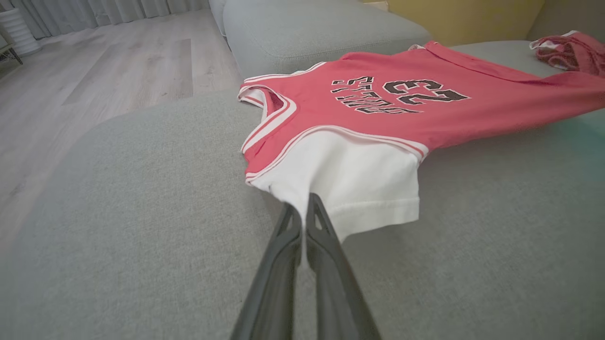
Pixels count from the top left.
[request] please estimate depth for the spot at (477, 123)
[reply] 22.1 centimeters
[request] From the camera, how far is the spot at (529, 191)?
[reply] 21.0 centimeters
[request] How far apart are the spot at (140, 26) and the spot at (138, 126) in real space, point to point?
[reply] 306.9 centimeters
